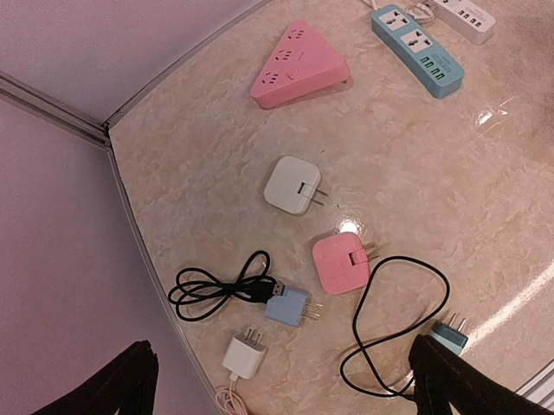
If the screen darkens row by row starting at the bottom, which of the pink charger at (340, 262) or the white charger at (293, 184) goes dark first? the pink charger
Trimming the image from the bottom edge upward, which of the pink charger at (340, 262) or the white charger at (293, 184) stays visible longer? the white charger
